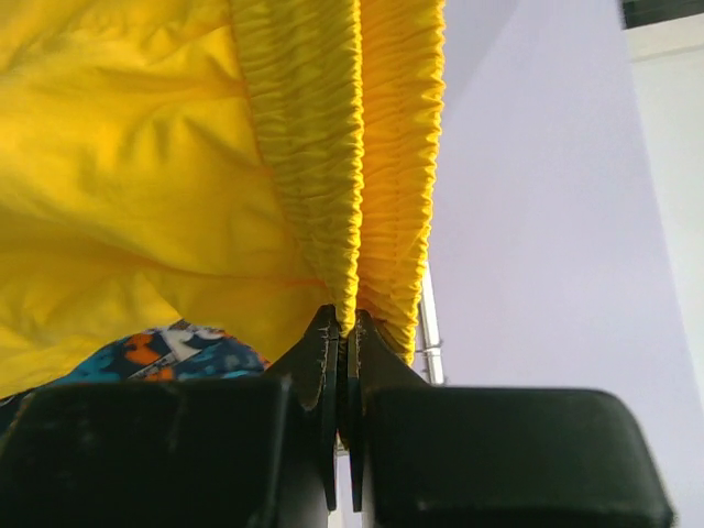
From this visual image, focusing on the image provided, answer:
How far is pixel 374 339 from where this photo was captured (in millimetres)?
108

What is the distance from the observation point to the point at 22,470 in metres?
0.030

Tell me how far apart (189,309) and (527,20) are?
32.05 inches

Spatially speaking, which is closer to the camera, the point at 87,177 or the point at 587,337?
the point at 87,177

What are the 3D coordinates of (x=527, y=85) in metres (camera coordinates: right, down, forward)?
(0.299, -0.307, 0.735)

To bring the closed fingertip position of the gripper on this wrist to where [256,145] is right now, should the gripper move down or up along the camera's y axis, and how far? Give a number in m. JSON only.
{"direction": "up", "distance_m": 0.059}

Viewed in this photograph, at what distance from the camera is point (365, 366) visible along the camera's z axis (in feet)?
0.293

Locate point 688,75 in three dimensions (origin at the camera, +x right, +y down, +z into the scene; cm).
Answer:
(57.8, -32.5, 73.8)

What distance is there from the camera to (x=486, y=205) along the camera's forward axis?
73.4cm

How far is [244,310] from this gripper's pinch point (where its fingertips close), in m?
0.036

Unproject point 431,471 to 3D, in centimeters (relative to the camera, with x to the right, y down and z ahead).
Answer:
(0.5, 1.5, 3.0)

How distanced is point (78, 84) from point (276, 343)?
0.110m

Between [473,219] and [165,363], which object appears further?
[473,219]

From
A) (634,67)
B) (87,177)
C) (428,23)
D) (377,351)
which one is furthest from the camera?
(634,67)

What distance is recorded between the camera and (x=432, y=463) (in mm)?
30

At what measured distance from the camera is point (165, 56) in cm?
14.7

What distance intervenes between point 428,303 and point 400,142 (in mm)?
350

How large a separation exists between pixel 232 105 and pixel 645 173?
0.760m

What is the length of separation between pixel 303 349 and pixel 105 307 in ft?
0.332

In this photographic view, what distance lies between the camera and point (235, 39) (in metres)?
0.146

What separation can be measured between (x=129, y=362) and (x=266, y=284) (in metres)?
0.342

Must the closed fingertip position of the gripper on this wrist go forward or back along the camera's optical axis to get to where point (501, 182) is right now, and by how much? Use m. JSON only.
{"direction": "forward", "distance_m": 0.584}

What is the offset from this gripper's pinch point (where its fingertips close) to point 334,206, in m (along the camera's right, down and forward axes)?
(-0.003, -0.035, -0.022)

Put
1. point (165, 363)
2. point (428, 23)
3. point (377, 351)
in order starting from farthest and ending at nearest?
1. point (165, 363)
2. point (428, 23)
3. point (377, 351)

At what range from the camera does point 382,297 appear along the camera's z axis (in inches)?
5.24

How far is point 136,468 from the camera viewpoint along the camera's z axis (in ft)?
0.099

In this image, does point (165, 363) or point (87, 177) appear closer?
point (87, 177)
